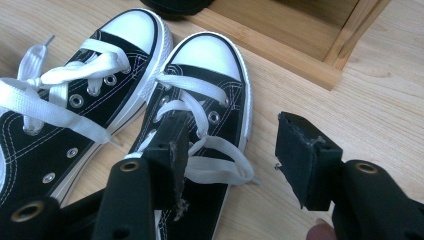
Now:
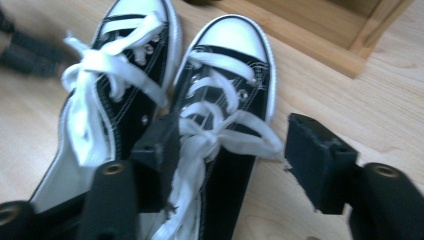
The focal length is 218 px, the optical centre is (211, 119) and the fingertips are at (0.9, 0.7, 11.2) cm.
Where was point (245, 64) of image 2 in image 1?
[217, 85]
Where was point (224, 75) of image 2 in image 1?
[194, 97]
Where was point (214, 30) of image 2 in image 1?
[187, 48]
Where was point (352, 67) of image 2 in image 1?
[328, 78]
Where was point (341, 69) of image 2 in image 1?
[318, 81]
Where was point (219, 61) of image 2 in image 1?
[189, 83]
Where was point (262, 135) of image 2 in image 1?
[235, 160]
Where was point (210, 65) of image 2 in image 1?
[179, 87]
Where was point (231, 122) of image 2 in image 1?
[200, 147]
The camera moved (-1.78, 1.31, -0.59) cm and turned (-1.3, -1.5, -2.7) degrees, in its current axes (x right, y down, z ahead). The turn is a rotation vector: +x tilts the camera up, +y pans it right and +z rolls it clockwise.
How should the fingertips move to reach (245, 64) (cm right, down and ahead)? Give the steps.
In image 1: (217, 85)
Lens distortion: small
Corrected for the turn = (217, 85) rotated by (1.3, 1.5, 2.7) degrees = (224, 80)
Disparity in x = 224 - 245 = -21 px
Pixels from centre = 224 - 211 = 13 px
Depth = (focal length * move right - pixels from centre * move ahead) / disparity = (218 * (-1.78) - 13 * (-0.59)) / (-21) = (-388.04 - (-7.67)) / (-21) = -380.37 / (-21) = 18.1 cm
Right of the camera = (x - centre x) * depth / focal length = (245 - 211) * 18.1 / 218 = 2.8 cm
Down from the camera = (y - centre y) * depth / focal length = (64 - 119) * 18.1 / 218 = -4.6 cm
Offset = (right, down, depth) - fingertips = (2.8, -4.6, 18.1) - (0.9, 0.7, 11.2) = (1.9, -5.3, 6.9) cm
Between the fingers? no
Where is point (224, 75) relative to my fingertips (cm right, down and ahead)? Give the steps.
In image 1: (194, 97)
Lens distortion: small
Corrected for the turn = (194, 97) rotated by (1.3, 1.5, 2.7) degrees = (201, 91)
Disparity in x = 201 - 224 = -23 px
Pixels from centre = 201 - 211 = -10 px
Depth = (focal length * move right - pixels from centre * move ahead) / disparity = (218 * (-1.78) - (-10) * (-0.59)) / (-23) = (-388.04 - 5.9) / (-23) = -393.94 / (-23) = 17.1 cm
Right of the camera = (x - centre x) * depth / focal length = (224 - 211) * 17.1 / 218 = 1.0 cm
Down from the camera = (y - centre y) * depth / focal length = (75 - 119) * 17.1 / 218 = -3.5 cm
Offset = (right, down, depth) - fingertips = (1.0, -3.5, 17.1) - (0.9, 0.7, 11.2) = (0.1, -4.2, 5.9) cm
Between the fingers? no
